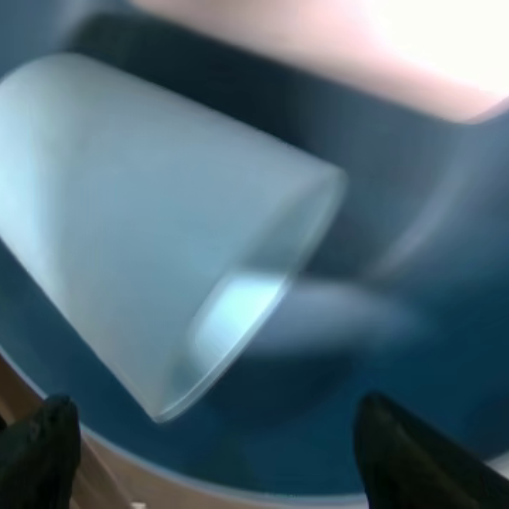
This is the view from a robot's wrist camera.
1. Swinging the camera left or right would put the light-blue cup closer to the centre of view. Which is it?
Left
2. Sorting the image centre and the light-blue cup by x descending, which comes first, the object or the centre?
The centre
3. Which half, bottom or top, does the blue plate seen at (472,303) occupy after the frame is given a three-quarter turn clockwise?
Top
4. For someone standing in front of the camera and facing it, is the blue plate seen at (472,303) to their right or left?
Left
